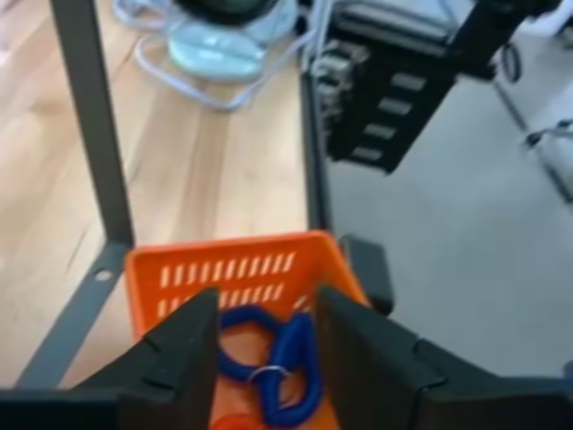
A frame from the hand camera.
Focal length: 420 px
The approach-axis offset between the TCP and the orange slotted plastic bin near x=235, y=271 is 10.5 centimeters.
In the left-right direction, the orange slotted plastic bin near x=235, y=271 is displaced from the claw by 0.9 centimeters to the left.
